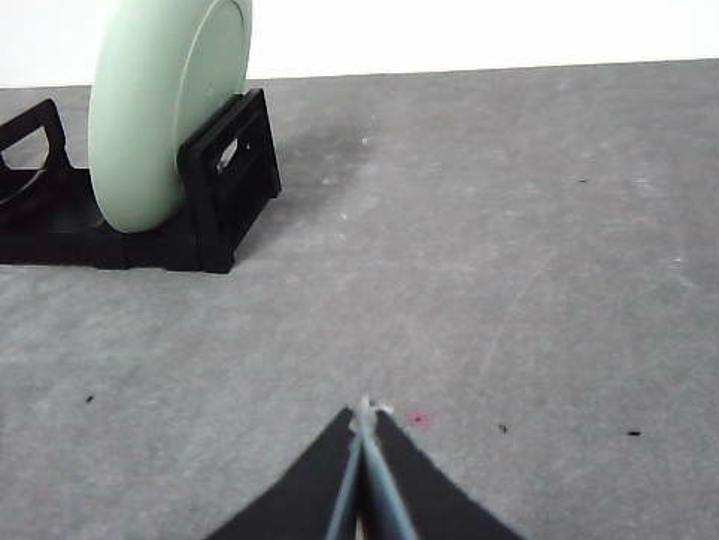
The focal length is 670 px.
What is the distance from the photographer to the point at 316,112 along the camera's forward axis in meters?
0.650

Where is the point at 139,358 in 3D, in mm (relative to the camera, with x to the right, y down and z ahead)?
(-114, 46, 348)

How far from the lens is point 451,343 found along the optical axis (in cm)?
33.4

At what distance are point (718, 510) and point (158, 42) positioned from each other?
317mm

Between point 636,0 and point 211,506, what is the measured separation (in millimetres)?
620

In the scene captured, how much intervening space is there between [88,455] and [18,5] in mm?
648

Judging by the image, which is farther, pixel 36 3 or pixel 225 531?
pixel 36 3

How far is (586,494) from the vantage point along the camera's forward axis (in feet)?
0.821

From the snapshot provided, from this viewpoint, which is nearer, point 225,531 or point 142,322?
point 225,531

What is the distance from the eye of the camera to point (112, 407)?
318 mm

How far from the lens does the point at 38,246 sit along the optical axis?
0.436 m

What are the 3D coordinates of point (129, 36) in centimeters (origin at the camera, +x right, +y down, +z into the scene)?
(-10.9, -11.0, 32.4)

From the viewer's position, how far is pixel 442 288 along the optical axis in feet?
1.235

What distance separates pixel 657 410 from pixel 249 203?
289 mm

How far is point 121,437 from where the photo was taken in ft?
0.986

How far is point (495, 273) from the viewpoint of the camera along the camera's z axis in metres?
0.384

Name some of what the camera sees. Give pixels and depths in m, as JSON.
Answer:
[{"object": "green plate", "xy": [166, 78], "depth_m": 0.348}]
